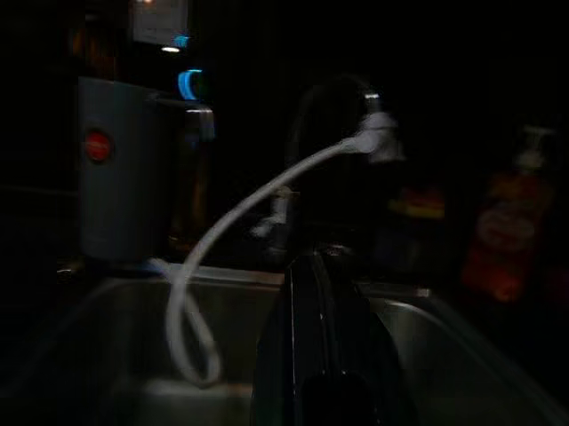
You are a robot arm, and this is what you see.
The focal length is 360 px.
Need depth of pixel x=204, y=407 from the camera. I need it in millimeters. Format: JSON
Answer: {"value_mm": 541}
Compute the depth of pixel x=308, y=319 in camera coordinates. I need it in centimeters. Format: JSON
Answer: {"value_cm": 7.5}
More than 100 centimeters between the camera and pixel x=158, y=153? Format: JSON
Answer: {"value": false}
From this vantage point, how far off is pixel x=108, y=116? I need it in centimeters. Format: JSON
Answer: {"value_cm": 44.9}
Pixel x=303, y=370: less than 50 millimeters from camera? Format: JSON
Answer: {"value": false}
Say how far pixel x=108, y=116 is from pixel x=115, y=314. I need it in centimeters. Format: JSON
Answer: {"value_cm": 26.8}
